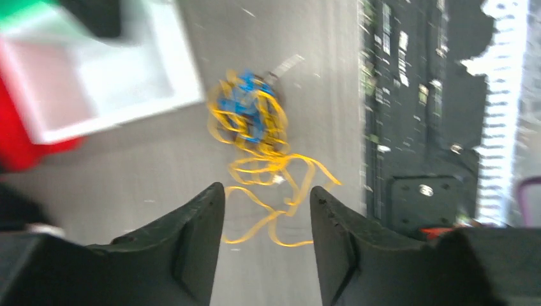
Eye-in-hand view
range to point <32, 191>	427 mm
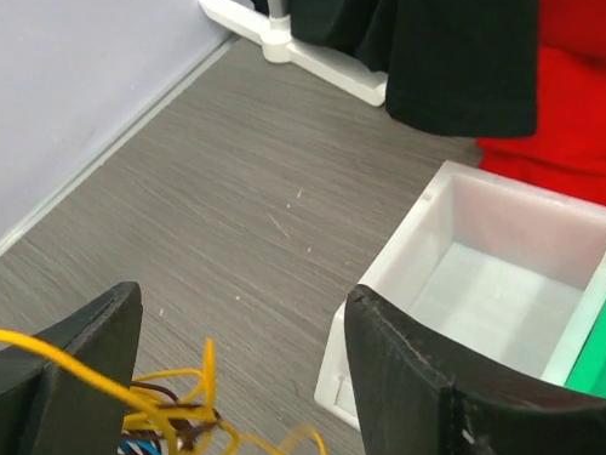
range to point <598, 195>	413 mm
